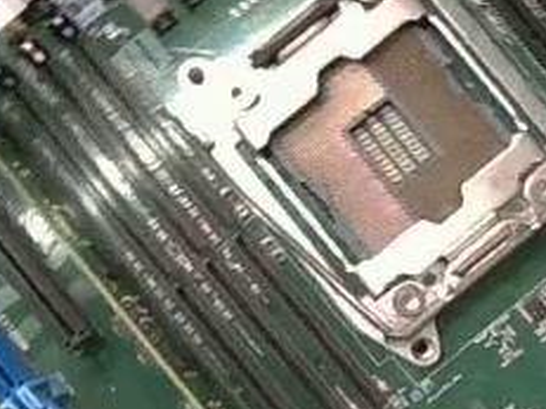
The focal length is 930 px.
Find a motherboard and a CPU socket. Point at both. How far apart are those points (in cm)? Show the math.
Motherboard: at (176, 235), depth ≈ 24.7 cm
CPU socket: at (386, 135), depth ≈ 25.0 cm
Offset in the image plane ≈ 6.2 cm
Depth offset = 25.0 - 24.7 = 0.3 cm
Distance = √(offset in the image plane² + depth offset²) = √(6.2² + 0.3²) = 6.2 cm
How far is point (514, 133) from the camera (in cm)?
24.7
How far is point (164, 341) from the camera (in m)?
0.250
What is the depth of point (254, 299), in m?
0.246
